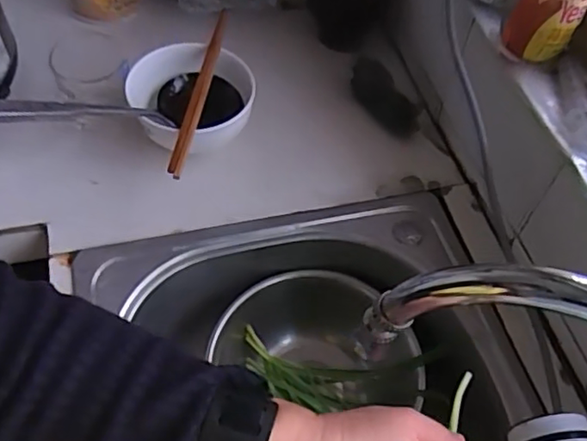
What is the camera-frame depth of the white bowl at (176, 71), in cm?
68.1
